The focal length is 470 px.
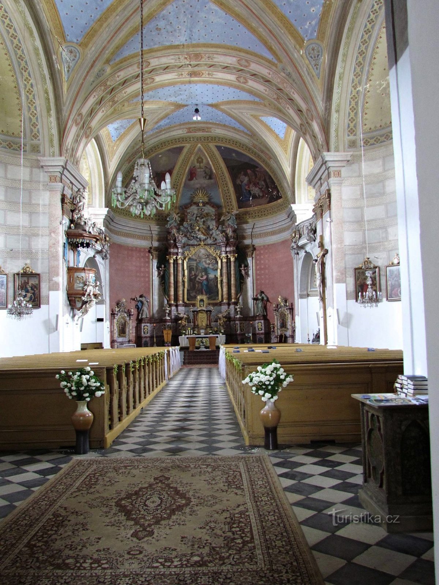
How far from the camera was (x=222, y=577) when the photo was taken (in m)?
2.40

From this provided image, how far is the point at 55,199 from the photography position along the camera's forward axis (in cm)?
1180

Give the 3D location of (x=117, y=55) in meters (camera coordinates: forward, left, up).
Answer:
(12.09, 2.60, 6.06)

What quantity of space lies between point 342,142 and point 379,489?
396 inches

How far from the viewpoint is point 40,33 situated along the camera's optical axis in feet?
35.0

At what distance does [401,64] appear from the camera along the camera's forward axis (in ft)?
13.3

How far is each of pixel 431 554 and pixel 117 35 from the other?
12.2 meters

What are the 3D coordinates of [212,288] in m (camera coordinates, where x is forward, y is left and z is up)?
(21.16, 0.32, 0.19)

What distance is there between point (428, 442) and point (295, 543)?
3.55ft

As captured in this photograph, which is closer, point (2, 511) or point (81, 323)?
point (2, 511)

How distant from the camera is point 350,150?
11.6 metres

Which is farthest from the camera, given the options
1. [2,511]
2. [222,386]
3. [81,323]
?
[81,323]

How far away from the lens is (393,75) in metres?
4.14

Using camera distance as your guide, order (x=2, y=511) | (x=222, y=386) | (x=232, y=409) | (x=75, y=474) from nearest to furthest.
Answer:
(x=2, y=511) < (x=75, y=474) < (x=232, y=409) < (x=222, y=386)

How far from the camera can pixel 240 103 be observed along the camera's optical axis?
51.5ft

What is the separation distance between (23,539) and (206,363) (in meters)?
14.9

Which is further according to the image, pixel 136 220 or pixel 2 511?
pixel 136 220

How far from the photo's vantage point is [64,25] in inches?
426

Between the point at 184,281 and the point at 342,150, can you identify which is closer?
the point at 342,150

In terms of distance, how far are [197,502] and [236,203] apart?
18.5 meters

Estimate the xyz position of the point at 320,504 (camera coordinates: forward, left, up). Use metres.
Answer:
(3.41, -0.73, -1.53)

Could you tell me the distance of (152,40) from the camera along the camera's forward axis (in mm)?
12281

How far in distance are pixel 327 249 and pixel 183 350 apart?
8479mm
